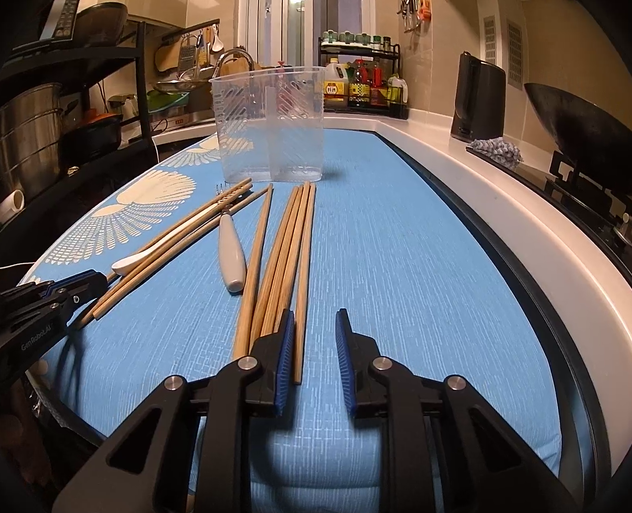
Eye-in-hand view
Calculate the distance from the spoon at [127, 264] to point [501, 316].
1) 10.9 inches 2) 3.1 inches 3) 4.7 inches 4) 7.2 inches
1) 10.9 inches

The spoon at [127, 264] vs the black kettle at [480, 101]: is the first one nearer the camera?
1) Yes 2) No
1) Yes

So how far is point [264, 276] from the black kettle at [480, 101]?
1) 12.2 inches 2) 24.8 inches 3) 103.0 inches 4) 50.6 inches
2) 24.8 inches

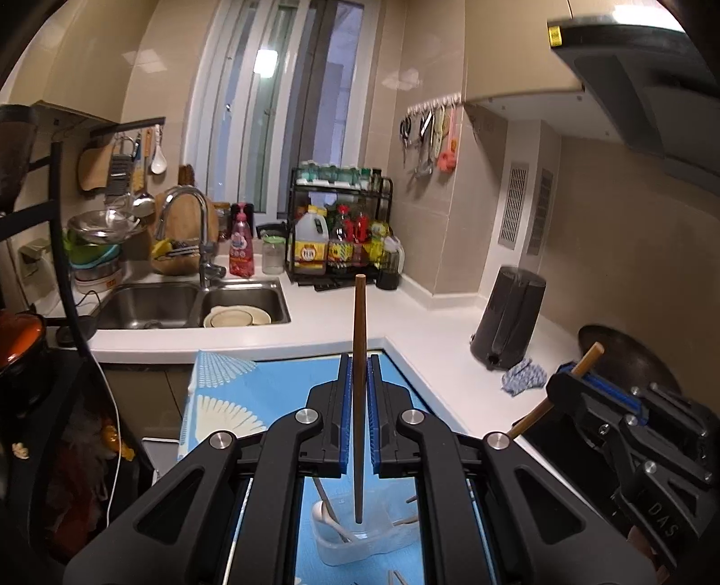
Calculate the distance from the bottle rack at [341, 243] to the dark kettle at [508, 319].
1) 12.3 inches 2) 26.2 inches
2) 26.2 inches

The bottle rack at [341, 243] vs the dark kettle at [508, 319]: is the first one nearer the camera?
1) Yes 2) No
2) No

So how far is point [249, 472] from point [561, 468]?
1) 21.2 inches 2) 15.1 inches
1) 21.2 inches

